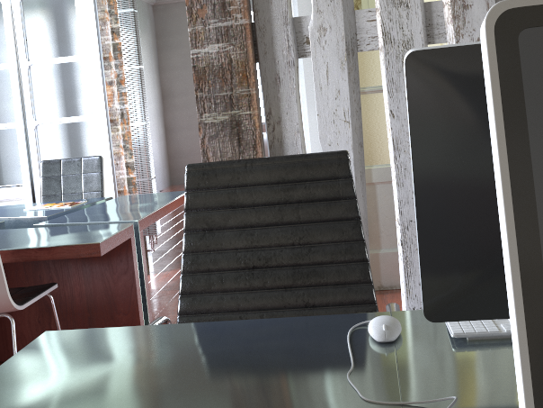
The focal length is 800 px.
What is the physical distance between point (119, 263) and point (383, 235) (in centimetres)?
167

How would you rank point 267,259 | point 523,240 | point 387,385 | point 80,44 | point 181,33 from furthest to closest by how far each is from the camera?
point 181,33, point 80,44, point 267,259, point 387,385, point 523,240

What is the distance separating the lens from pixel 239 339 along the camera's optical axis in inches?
58.5

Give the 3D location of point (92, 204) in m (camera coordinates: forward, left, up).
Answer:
(4.73, 1.07, 0.00)

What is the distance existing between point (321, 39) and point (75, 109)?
4.10 meters

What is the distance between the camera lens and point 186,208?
201 cm

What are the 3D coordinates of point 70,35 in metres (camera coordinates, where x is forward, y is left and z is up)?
(5.93, 1.52, 1.27)

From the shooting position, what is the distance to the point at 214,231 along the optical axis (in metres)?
2.01

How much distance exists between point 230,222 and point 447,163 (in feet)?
3.04

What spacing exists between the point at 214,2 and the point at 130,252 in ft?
5.61

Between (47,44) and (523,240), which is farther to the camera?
(47,44)

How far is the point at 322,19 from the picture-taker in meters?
2.25

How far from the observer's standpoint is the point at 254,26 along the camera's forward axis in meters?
2.28

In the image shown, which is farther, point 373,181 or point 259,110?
point 373,181

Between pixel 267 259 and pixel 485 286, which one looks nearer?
pixel 485 286

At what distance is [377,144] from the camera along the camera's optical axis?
4.60 metres

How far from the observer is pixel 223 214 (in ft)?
6.57

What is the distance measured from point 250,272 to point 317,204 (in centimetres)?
23

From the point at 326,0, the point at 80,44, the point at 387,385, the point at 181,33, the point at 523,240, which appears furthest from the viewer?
the point at 181,33

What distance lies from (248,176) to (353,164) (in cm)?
43

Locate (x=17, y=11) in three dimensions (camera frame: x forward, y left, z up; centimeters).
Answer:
(559, 182, 138)

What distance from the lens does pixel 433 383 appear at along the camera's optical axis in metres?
1.18

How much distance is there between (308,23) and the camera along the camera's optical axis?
2269 mm
